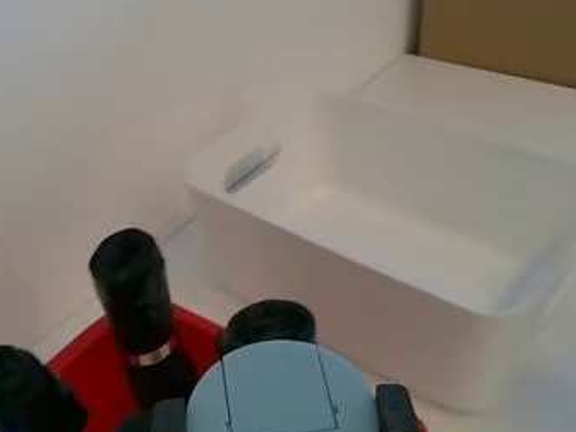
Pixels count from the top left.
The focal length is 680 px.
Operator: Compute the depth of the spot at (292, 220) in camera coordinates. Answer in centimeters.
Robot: 67.6 cm
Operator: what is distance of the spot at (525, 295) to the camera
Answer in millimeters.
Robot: 576 mm
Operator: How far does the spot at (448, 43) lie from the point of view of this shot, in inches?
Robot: 37.3 in
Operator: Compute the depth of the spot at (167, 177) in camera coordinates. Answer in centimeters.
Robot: 64.7 cm
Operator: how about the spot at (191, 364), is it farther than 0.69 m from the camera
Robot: no
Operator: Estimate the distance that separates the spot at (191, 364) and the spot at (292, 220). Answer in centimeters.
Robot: 23.9 cm
